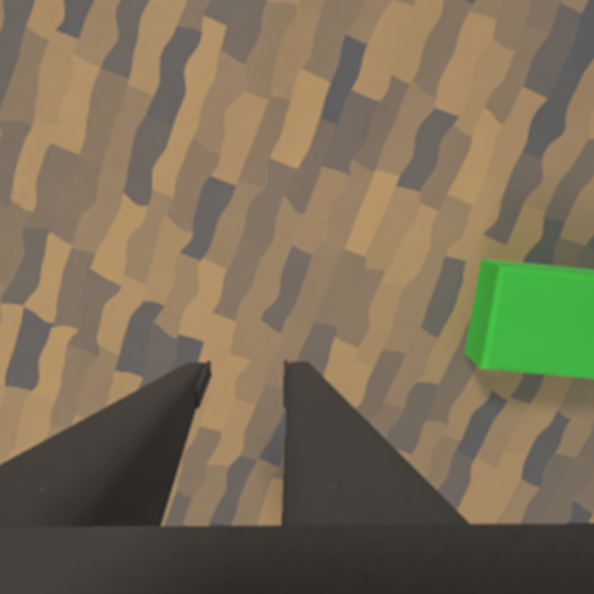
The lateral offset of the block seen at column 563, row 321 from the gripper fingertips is 0.093 meters to the right.
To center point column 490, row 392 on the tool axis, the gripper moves 0.080 meters to the right and 0.026 meters down.
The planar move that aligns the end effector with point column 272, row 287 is 0.005 meters to the right and 0.012 meters up.
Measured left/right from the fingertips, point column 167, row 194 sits 0.028 meters to the left.
